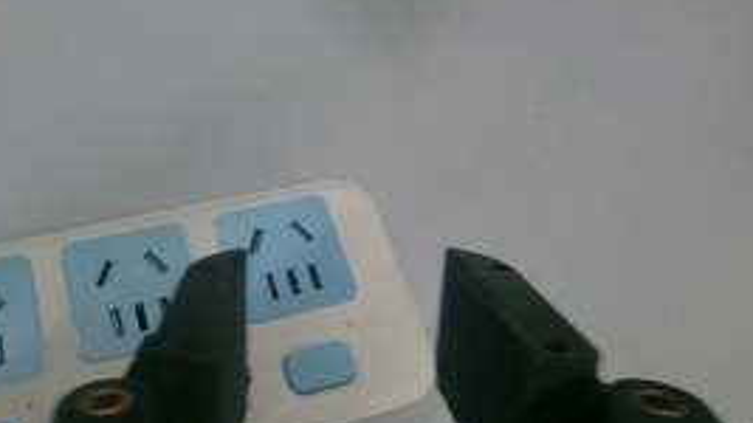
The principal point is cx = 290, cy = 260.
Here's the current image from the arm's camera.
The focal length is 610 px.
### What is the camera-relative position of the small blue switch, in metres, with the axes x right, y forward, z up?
(0.008, 0.162, -0.029)

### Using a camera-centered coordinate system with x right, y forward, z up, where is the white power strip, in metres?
(-0.055, 0.156, -0.018)

